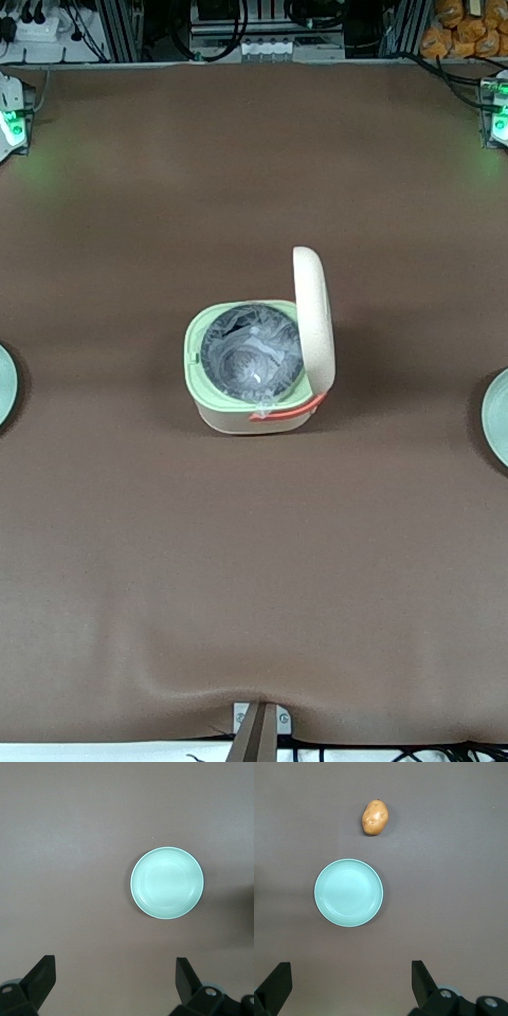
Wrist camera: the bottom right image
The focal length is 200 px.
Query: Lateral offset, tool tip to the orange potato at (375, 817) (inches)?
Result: right by 1.2
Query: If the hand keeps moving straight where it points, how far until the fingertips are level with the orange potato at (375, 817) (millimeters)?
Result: 402
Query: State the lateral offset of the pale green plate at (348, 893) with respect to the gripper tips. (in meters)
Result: left by 0.045
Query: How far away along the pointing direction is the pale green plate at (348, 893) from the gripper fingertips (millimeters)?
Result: 446
